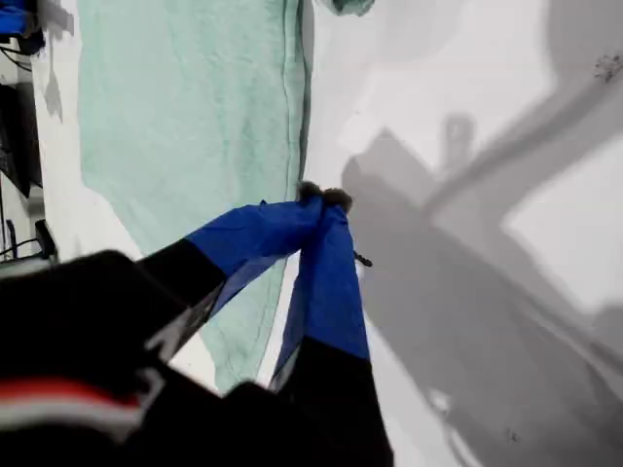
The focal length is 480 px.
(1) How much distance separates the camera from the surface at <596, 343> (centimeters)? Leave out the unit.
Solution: 12.5
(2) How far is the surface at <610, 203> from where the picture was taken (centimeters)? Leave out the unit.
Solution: 11.7
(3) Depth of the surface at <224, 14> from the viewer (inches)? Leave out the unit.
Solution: 8.7
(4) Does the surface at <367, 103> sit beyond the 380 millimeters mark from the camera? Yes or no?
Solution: No
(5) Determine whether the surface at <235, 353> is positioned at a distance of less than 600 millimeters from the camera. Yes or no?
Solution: Yes
